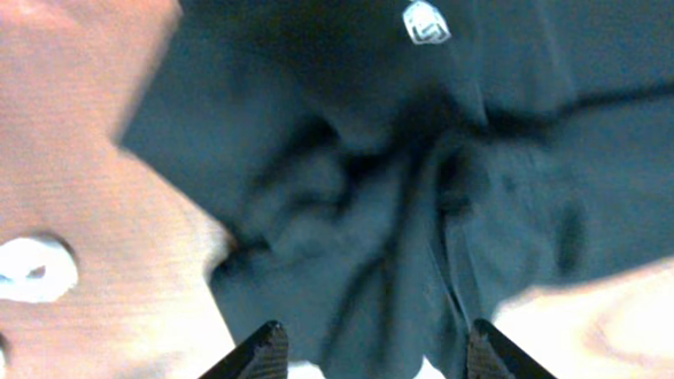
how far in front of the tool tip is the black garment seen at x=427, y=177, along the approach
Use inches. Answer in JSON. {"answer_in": 4.9}
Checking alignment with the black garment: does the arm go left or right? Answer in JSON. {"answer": "right"}
